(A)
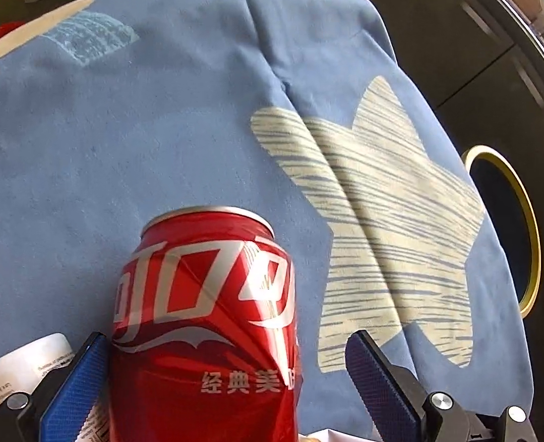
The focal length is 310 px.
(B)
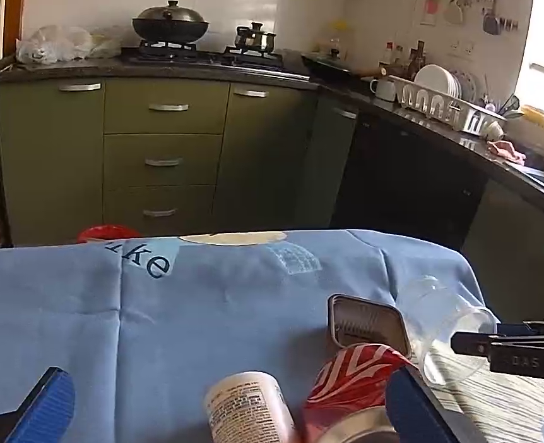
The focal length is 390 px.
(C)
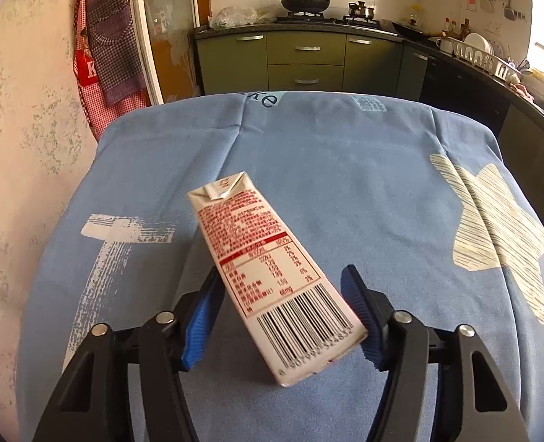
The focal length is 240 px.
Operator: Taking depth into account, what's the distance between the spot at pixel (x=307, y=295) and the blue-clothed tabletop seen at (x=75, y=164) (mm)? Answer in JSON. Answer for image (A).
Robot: {"answer_mm": 138}
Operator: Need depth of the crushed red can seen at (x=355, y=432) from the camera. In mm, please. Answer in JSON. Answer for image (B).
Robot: {"answer_mm": 141}
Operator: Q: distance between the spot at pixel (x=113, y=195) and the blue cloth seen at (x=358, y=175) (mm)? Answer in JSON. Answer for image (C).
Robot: {"answer_mm": 250}
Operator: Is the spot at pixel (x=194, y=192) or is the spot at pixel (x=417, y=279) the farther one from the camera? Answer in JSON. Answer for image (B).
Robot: {"answer": "spot at pixel (x=194, y=192)"}
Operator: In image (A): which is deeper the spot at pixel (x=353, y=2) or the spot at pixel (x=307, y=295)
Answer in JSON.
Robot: {"answer": "spot at pixel (x=353, y=2)"}
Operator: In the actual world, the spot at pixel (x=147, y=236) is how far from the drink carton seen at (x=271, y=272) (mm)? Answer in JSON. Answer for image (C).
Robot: {"answer_mm": 128}
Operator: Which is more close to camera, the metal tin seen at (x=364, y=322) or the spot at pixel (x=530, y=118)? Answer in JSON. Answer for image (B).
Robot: {"answer": "metal tin seen at (x=364, y=322)"}
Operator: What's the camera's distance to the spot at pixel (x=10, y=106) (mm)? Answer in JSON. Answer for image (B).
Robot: {"answer_mm": 1076}
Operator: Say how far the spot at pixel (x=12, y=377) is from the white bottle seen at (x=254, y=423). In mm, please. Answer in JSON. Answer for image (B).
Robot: {"answer_mm": 170}
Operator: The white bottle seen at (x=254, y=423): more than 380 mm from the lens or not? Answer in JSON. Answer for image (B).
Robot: {"answer": false}
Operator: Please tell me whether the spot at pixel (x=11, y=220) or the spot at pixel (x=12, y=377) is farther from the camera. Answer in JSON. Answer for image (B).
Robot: {"answer": "spot at pixel (x=11, y=220)"}
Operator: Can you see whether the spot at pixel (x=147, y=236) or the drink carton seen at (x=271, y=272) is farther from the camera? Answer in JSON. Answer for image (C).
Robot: {"answer": "spot at pixel (x=147, y=236)"}
